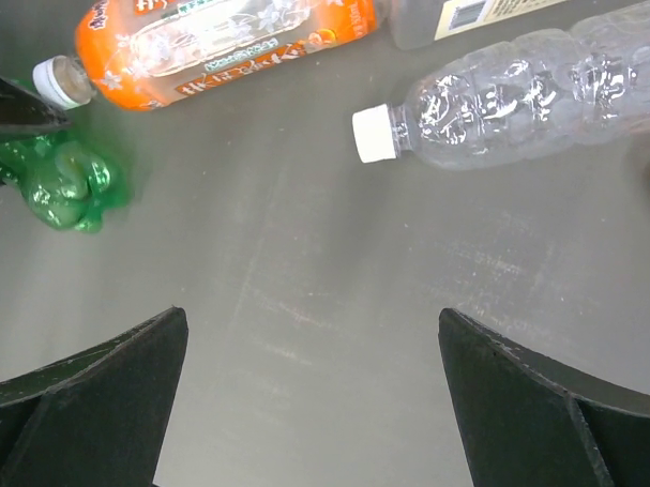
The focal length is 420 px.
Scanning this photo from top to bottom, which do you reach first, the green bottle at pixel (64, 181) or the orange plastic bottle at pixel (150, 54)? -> the orange plastic bottle
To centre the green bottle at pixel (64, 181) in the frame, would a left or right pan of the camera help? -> left
